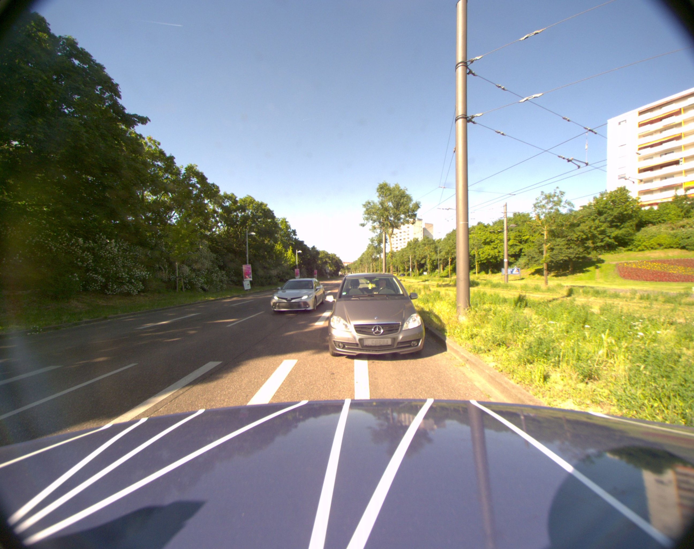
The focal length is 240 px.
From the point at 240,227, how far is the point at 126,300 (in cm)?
2056

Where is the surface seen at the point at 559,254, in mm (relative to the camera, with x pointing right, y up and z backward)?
(27829, 2979, -32137)

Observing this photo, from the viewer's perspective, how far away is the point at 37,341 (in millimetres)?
7319

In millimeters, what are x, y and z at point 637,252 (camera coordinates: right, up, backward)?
(40414, 3388, -34087)

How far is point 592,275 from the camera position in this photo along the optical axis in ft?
107

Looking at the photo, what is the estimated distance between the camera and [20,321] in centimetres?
924

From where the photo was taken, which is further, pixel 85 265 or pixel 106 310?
pixel 85 265

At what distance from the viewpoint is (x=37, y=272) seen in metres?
11.6

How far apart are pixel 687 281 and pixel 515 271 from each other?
635 inches

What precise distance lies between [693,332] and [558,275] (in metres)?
38.2

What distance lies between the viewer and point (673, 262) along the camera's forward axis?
95.8 ft

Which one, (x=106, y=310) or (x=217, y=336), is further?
(x=106, y=310)

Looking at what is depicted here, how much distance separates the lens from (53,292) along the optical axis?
38.7ft

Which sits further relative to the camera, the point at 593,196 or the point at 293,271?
the point at 293,271

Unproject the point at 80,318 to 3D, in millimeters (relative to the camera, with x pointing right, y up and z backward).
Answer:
(-11106, -1713, -10089)

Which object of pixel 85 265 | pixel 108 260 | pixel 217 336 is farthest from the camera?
pixel 108 260

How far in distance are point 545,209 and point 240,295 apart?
26189 millimetres

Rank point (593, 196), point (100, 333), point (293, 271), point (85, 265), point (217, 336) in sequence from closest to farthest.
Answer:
1. point (217, 336)
2. point (100, 333)
3. point (85, 265)
4. point (593, 196)
5. point (293, 271)

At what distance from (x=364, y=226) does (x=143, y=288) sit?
54.3 ft

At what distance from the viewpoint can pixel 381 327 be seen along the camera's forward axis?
4153 mm

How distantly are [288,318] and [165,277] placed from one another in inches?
623

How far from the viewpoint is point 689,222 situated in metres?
32.5

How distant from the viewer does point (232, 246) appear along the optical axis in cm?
2799
